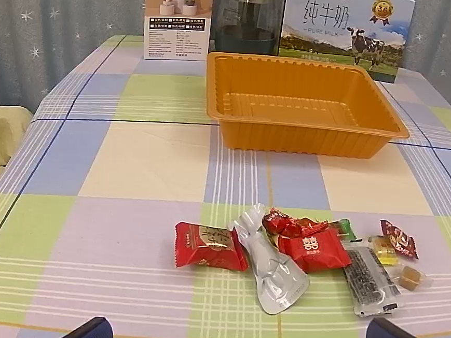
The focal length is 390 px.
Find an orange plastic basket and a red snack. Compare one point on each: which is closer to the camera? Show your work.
Orange plastic basket: at (271, 103), depth ≈ 61.2 cm
Red snack: at (208, 246), depth ≈ 34.2 cm
Comparison: 34.2 < 61.2
Closer to the camera: red snack
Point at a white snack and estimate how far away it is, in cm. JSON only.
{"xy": [280, 281], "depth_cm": 33.8}
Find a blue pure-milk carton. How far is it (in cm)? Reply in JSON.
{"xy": [349, 21], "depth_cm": 68.7}
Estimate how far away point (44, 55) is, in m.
0.906
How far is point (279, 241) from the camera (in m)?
0.379
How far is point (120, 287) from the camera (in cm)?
33.7
